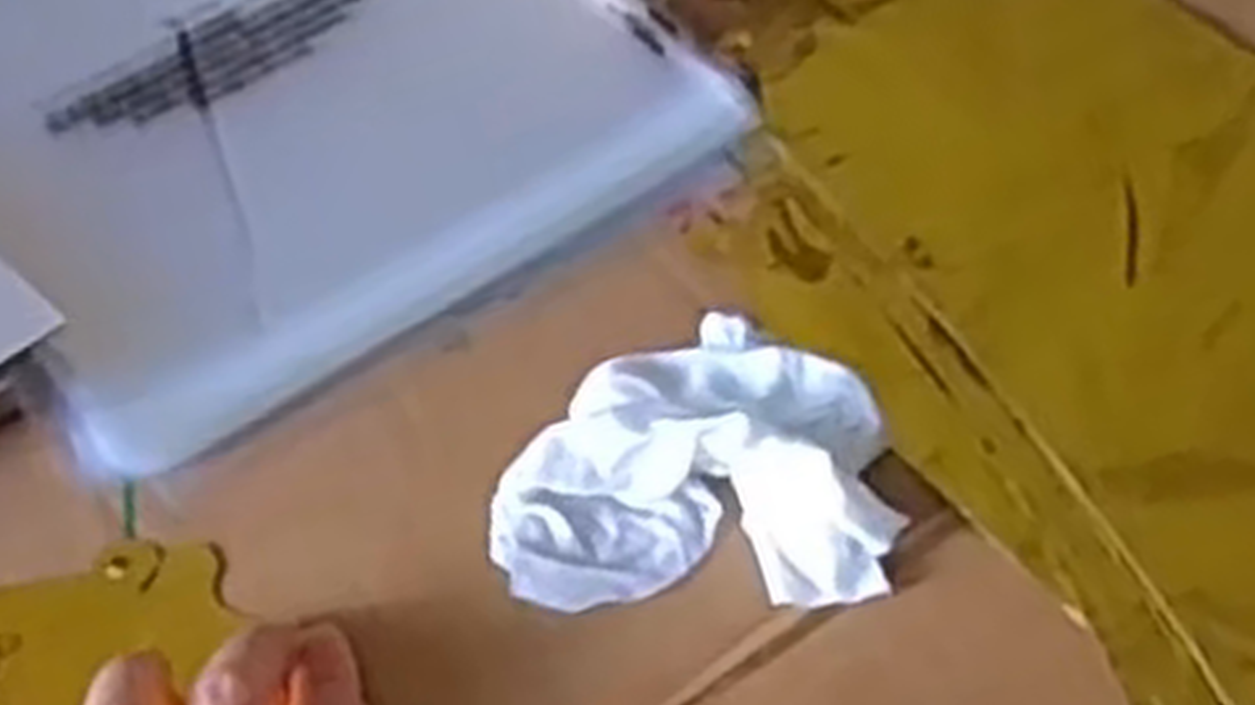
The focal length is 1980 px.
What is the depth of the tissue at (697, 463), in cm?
48.1
